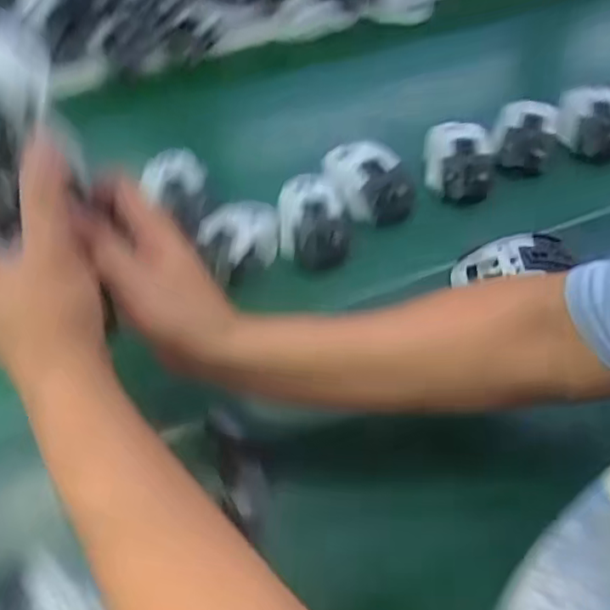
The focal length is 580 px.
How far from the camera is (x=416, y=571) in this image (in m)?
0.42

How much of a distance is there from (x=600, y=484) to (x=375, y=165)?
358 mm

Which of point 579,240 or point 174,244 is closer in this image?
point 174,244

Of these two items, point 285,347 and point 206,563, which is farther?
point 285,347

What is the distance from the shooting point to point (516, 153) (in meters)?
0.60

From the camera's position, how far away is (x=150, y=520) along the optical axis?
27.8 cm

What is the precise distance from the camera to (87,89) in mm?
877

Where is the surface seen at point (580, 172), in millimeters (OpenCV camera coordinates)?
(291, -140, 615)

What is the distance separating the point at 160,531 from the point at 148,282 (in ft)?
0.47

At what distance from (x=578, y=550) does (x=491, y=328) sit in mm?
140

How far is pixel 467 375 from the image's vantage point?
378 millimetres

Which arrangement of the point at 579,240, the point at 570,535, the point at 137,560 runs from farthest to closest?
1. the point at 579,240
2. the point at 570,535
3. the point at 137,560

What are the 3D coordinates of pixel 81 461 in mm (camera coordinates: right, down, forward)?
(-105, 73, 273)

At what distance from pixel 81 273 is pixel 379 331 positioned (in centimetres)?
18.3

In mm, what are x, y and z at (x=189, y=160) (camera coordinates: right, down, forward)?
(-125, -155, 627)

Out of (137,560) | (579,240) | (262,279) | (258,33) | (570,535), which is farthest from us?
(258,33)

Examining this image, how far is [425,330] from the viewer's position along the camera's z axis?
37.5 centimetres

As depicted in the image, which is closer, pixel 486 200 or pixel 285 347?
pixel 285 347

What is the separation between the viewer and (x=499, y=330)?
373 mm

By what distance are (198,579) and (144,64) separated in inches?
28.39

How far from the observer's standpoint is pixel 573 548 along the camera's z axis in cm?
34.8

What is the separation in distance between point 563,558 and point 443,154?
0.40m

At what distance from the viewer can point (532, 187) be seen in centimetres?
60.3
